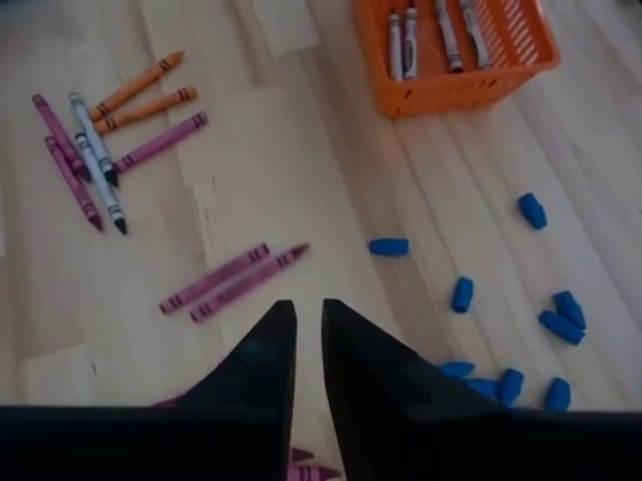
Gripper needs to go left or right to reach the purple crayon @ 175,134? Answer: left
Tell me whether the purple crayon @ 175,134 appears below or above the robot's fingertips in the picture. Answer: Above
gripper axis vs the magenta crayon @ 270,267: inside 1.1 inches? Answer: No
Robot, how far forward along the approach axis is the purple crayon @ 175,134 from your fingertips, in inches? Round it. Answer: 9
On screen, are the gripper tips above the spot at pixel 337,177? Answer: No
